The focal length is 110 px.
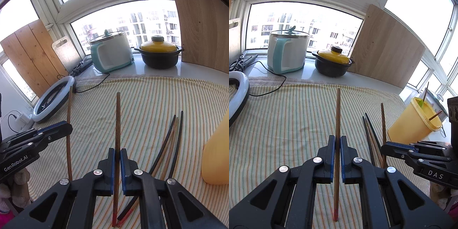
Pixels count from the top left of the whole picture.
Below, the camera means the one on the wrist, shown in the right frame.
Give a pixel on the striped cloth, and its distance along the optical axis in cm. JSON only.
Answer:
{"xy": [283, 123], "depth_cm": 21.8}

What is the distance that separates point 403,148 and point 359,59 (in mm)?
513

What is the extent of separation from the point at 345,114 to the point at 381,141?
134mm

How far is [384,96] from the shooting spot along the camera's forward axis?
504 mm

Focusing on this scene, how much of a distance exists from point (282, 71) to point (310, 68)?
0.462 ft

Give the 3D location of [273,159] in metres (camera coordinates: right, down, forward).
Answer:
(-0.129, 0.085, 0.160)

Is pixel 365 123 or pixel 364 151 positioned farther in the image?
pixel 365 123

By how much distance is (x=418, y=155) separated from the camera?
0.356ft

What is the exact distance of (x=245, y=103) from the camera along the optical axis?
16.9 cm

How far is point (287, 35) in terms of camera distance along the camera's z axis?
24.4 centimetres

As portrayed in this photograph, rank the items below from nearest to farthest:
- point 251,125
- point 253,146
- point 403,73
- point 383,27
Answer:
point 253,146 → point 251,125 → point 383,27 → point 403,73

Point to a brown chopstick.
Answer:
(337, 146)

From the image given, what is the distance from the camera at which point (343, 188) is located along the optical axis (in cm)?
17.7

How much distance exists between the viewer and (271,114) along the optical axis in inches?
8.56

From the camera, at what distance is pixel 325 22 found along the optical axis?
0.407 meters

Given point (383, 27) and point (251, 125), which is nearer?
point (251, 125)

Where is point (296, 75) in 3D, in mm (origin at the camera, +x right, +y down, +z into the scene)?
(-177, -147, 364)

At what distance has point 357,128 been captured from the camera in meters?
0.296

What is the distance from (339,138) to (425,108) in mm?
349
